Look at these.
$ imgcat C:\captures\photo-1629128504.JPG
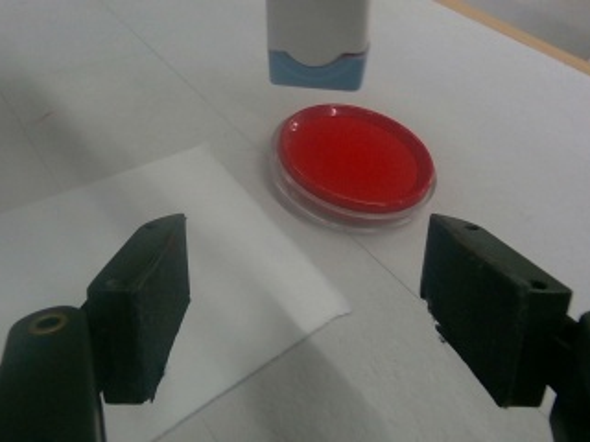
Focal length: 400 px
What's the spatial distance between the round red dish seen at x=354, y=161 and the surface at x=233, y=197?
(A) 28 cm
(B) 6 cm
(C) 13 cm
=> B
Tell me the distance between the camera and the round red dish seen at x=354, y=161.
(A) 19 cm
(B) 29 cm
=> A
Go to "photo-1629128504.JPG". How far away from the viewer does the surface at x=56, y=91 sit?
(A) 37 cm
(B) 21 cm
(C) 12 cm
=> B
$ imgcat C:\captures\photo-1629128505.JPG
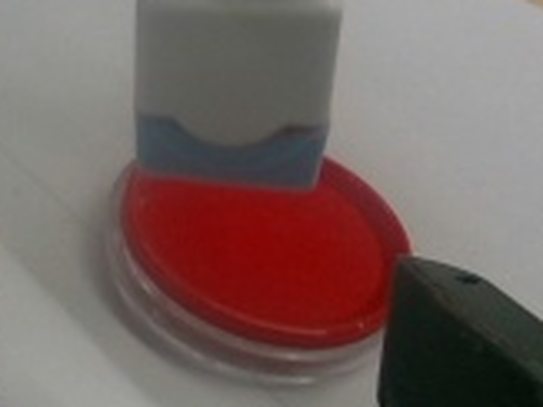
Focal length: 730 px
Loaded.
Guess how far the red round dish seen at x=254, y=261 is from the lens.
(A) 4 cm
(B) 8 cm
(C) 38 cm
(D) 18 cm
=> D
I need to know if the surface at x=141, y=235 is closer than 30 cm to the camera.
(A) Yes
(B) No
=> A
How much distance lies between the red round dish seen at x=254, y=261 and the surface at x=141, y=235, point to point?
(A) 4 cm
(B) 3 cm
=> B
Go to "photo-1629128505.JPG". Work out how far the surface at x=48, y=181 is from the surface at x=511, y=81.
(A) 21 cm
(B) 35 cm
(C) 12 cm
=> A
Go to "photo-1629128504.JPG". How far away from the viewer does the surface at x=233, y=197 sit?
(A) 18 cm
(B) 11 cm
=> A
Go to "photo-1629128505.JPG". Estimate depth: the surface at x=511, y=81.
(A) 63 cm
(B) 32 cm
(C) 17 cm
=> B
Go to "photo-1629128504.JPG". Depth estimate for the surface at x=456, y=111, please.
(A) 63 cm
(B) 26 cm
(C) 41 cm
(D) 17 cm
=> B
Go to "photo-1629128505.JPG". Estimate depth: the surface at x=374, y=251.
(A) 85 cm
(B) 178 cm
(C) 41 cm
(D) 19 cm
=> D
